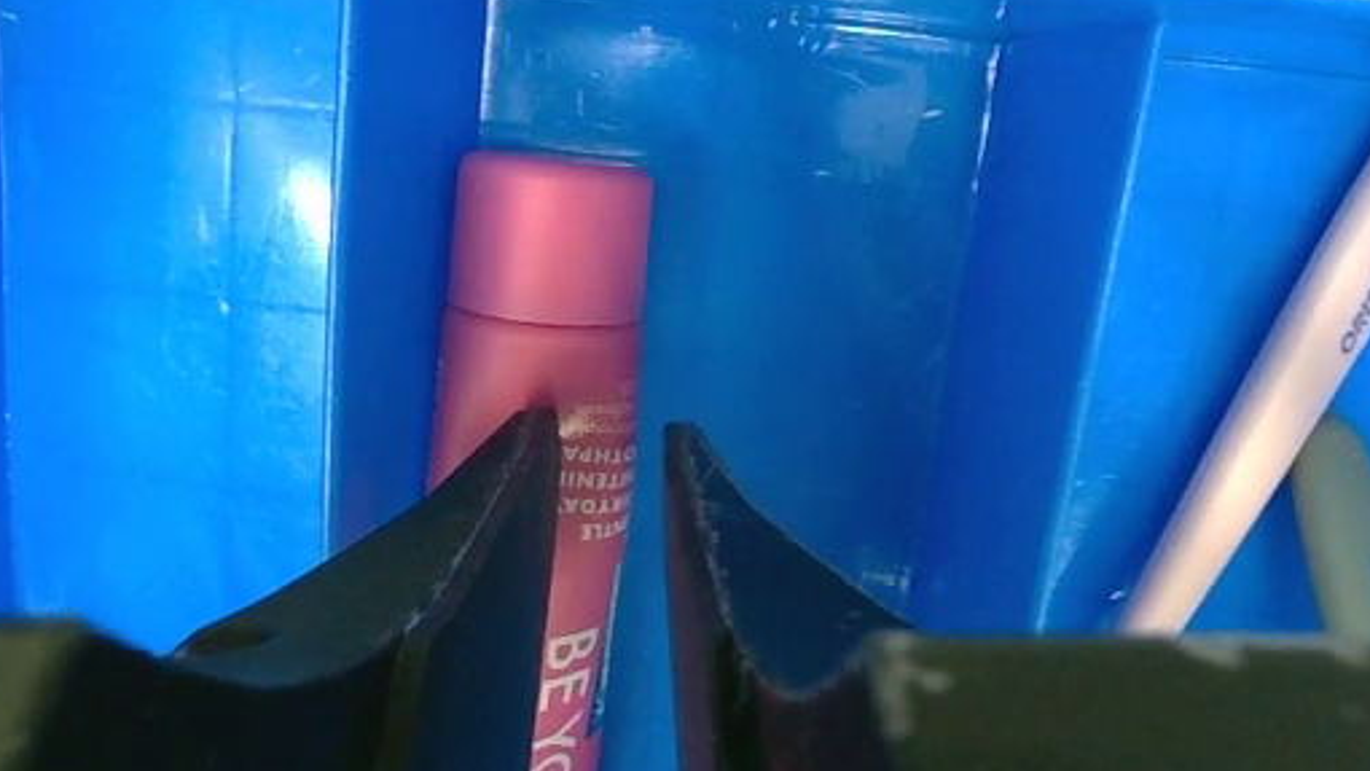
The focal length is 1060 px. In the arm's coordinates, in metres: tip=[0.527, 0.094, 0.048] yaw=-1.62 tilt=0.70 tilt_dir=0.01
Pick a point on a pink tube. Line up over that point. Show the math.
Pink tube: pixel (549, 259)
Spot straight below the gripper: (606, 439)
Error right in the picture ≈ -0.006 m
Error up in the picture ≈ 0.027 m
Picture right, in the arm's axes = (cos(yaw), sin(yaw)) = (cos(-1.62), sin(-1.62)) = (-0.049, -0.999)
Picture up, in the arm's axes = (-sin(yaw), cos(yaw)) = (0.999, -0.049)
Move = error right * picture right + error up * picture up = -0.006 * (-0.049, -0.999) + 0.027 * (0.999, -0.049) = (0.027, 0.005) m
Target = tip + move = (0.527, 0.094) + (0.027, 0.005) = (0.554, 0.099) m
Length of the move = sqrt(0.027^2 + 0.005^2) = 0.027 m
Lined up already (within 0.02 m)? 0.027 >= 0.02, so no
